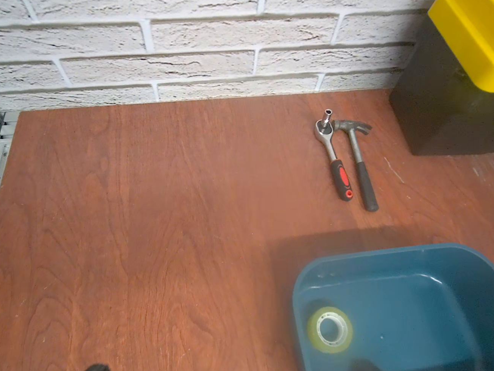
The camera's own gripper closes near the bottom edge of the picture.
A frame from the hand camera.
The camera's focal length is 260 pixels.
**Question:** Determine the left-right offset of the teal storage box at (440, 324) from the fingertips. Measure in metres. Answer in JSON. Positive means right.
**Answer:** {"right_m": 0.262}

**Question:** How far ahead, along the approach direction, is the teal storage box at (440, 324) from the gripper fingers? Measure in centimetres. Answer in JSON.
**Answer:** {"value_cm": 17.0}

